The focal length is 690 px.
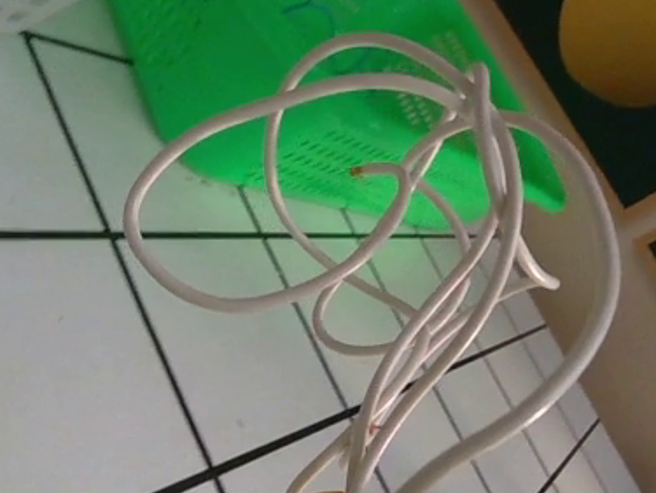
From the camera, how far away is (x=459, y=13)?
23.91 inches

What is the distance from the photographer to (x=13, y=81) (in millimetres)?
276

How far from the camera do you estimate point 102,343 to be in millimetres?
241

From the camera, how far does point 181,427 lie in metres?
0.248

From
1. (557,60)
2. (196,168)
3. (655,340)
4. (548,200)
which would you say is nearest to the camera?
(196,168)

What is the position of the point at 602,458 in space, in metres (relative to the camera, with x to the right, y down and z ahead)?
(0.240, 0.186, 0.591)

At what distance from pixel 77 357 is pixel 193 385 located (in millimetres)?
49

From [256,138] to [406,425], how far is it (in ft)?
0.566

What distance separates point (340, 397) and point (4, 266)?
0.169 meters

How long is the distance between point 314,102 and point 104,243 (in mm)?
100

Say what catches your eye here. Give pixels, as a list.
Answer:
- cables (373, 261)

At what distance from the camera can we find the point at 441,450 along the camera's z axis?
15.06 inches

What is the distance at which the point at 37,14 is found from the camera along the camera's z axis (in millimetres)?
270

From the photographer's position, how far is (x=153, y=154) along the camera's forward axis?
12.67 inches

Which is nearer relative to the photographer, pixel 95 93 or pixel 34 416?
pixel 34 416

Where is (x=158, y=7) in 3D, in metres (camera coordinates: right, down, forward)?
(-0.076, -0.107, 0.316)

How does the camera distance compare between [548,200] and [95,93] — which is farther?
[548,200]

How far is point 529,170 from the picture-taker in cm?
53.1
